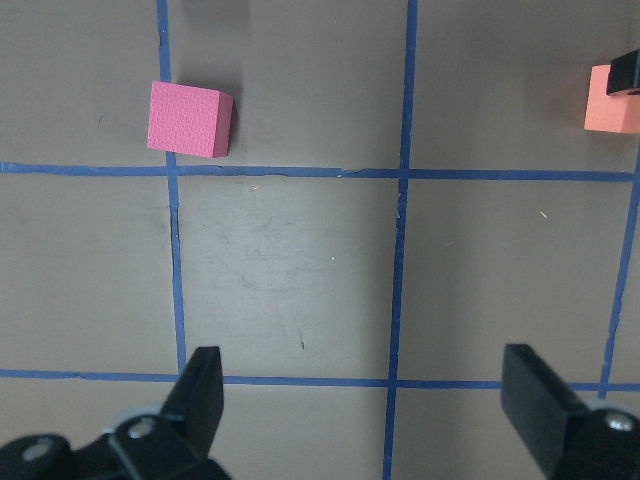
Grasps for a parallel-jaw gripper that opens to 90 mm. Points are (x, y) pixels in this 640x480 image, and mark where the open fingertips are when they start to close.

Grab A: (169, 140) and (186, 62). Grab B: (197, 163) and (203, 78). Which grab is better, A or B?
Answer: B

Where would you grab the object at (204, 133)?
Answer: [[187, 159], [197, 80]]

